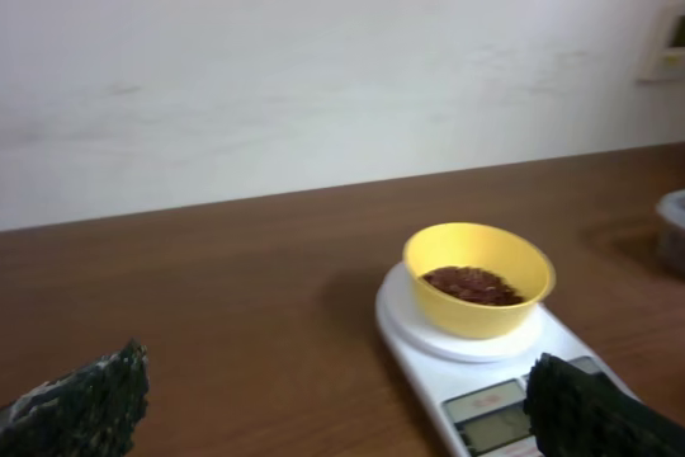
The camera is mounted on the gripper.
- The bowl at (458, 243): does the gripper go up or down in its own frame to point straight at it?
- Go down.
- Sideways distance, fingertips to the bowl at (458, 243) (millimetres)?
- That's 110mm to the right.
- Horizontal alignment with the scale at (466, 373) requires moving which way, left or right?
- Right, no doubt.
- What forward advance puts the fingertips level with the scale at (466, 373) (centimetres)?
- About 16.8cm.
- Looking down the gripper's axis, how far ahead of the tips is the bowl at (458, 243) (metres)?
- 0.282m in the pointing direction.
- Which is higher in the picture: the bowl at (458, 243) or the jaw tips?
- In the picture, the bowl at (458, 243) appears higher than the jaw tips.
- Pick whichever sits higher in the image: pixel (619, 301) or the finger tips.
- In the image, pixel (619, 301) appears higher than the finger tips.
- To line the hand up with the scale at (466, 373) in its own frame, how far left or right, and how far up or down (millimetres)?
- It's 95mm to the right and 170mm down.
